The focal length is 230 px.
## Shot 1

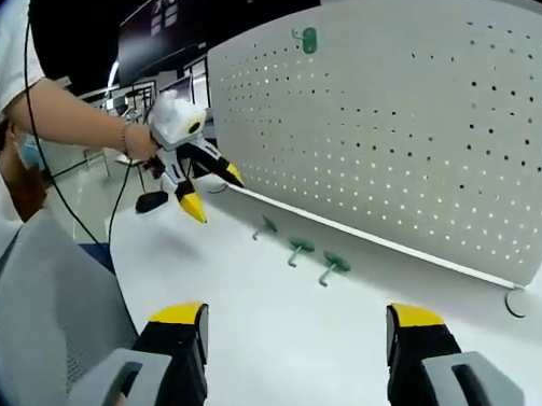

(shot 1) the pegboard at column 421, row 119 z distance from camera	21.9 centimetres
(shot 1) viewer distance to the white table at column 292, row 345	20.6 centimetres
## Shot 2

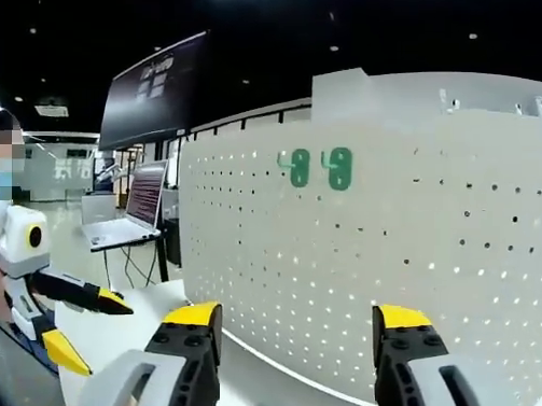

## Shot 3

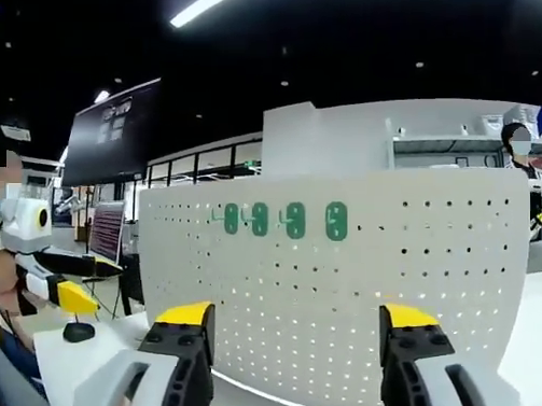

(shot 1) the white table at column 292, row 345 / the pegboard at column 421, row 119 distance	29.9 centimetres
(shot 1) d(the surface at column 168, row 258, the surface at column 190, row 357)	33.0 centimetres
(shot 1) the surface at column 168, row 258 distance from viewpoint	36.1 centimetres
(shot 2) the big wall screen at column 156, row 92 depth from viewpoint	62.6 centimetres
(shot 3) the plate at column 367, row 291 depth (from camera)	22.9 centimetres
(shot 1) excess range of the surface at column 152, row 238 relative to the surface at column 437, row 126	21.4 centimetres
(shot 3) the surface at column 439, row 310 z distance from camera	18.2 centimetres
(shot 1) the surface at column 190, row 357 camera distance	6.8 centimetres
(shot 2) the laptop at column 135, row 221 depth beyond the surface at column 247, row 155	48.0 centimetres
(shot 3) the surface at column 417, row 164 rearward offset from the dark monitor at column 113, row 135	151.9 centimetres
